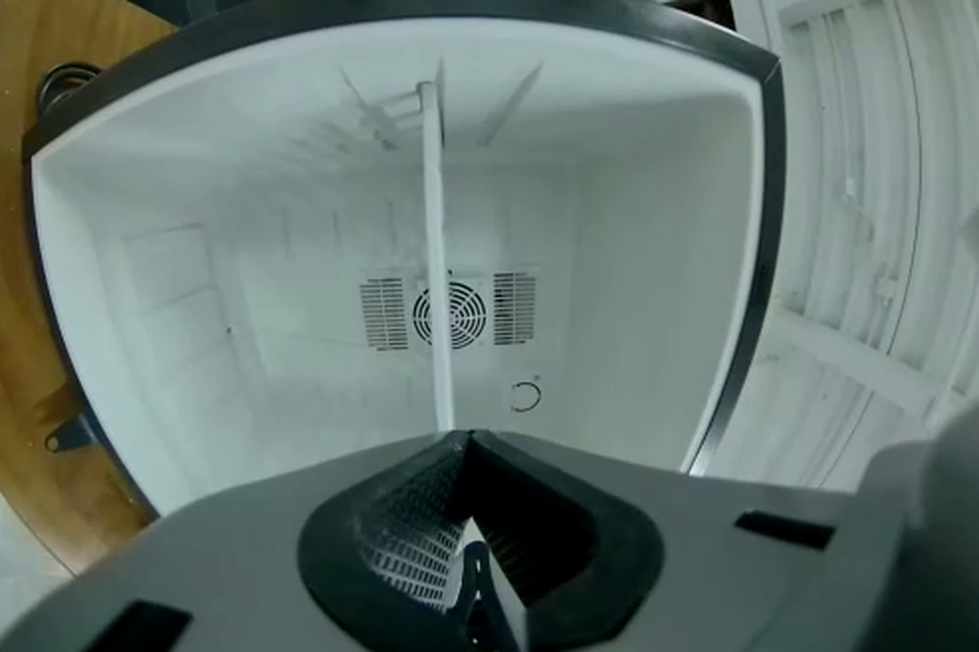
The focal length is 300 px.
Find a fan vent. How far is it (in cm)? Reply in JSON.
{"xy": [512, 288], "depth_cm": 32.5}
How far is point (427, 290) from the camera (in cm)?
32.1
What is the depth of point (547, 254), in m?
0.315
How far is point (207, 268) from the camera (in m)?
0.249
